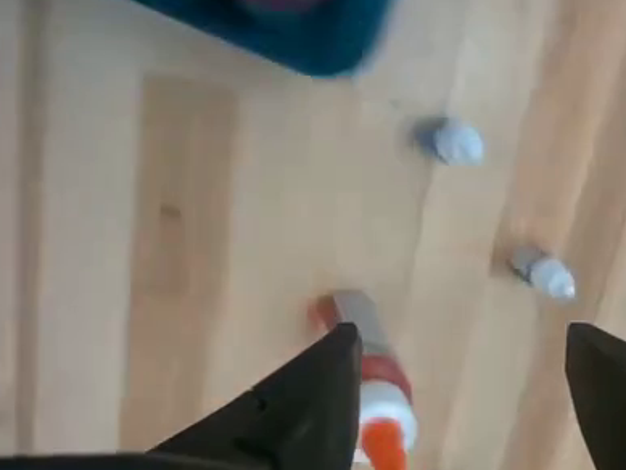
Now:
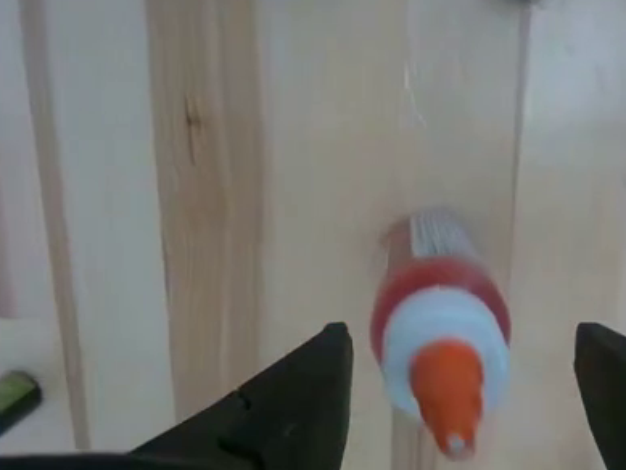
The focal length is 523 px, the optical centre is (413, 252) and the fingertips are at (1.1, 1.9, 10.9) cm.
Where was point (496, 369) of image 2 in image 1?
[408, 428]
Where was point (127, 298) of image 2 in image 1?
[87, 348]
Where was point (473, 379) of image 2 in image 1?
[399, 443]
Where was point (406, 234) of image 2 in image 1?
[330, 306]
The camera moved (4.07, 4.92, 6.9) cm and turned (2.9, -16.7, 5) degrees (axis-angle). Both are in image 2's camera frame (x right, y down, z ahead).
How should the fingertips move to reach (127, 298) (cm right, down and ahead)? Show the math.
Match in image 1: (87, 348)
Lens distortion: small
Without the rotation = (87, 348) rotated by (-2.9, 16.7, -5) degrees = (277, 381)
Parallax in x = 277 - 127 = 150 px
Pixels from centre = 277 - 413 = -136 px
Depth = (focal length * move right - pixels from centre * move ahead) / parallax = (523 * 4.07 - (-136) * 6.9) / 150 = (2128.61 - (-938.4)) / 150 = 3067.01 / 150 = 20.4 cm
Right of the camera = (x - centre x) * depth / focal length = (127 - 413) * 20.4 / 523 = -11.2 cm
Down from the camera = (y - centre y) * depth / focal length = (298 - 252) * 20.4 / 523 = 1.8 cm
From the fingertips = (right, down, depth) - fingertips = (-11.2, 1.8, 20.4) - (1.1, 1.9, 10.9) = (-12.3, -0.1, 9.5) cm
Between the fingers? no
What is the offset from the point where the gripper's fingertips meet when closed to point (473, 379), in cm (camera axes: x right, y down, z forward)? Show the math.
Match in image 1: (399, 443)
Lens distortion: small
Without the rotation = (399, 443) rotated by (-2.9, 16.7, -5) degrees = (575, 476)
Parallax in x = 575 - 473 = 102 px
Pixels from centre = 575 - 413 = 162 px
Depth = (focal length * move right - pixels from centre * move ahead) / parallax = (523 * 4.07 - 162 * 6.9) / 102 = (2128.61 - 1117.8) / 102 = 1010.81 / 102 = 9.9 cm
Right of the camera = (x - centre x) * depth / focal length = (473 - 413) * 9.9 / 523 = 1.1 cm
Down from the camera = (y - centre y) * depth / focal length = (379 - 252) * 9.9 / 523 = 2.4 cm
From the fingertips = (right, down, depth) - fingertips = (1.1, 2.4, 9.9) - (1.1, 1.9, 10.9) = (0.0, 0.5, -1.0) cm
Between the fingers? yes
